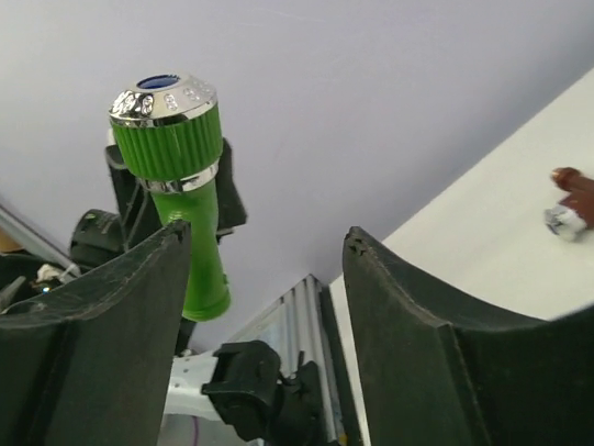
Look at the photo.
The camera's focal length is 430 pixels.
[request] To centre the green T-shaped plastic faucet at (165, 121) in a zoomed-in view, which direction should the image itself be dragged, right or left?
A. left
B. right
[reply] B
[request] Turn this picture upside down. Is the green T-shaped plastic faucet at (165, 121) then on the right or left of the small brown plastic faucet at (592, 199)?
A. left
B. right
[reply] B
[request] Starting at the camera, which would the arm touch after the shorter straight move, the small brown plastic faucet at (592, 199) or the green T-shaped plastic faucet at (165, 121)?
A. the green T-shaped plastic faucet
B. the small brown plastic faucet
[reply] A
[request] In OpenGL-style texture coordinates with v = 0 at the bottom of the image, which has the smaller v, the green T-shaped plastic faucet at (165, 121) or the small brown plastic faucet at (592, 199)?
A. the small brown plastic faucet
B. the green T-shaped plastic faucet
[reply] A
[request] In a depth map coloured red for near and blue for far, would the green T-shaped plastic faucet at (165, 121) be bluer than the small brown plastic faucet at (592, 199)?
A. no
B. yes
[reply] A
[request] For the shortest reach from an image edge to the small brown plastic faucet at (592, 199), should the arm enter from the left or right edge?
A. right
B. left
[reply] A
